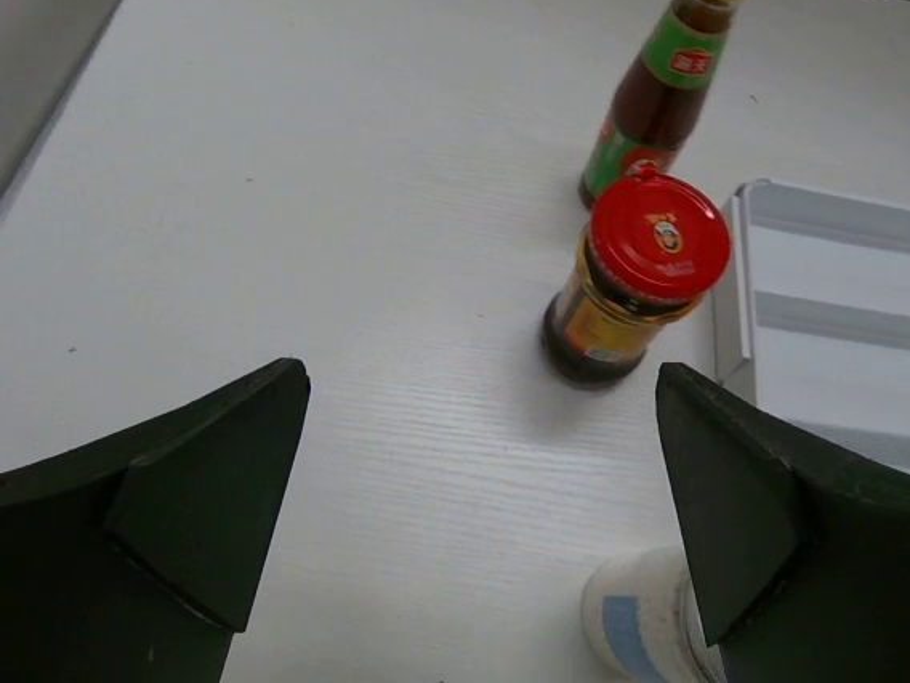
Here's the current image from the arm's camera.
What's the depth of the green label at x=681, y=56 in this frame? The camera is 32.2 cm from the green label at x=681, y=56.
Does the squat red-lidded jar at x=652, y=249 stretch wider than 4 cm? Yes.
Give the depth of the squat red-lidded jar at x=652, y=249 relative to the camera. I'd say 27.8 cm.
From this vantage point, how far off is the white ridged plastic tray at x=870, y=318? About 42.5 cm.
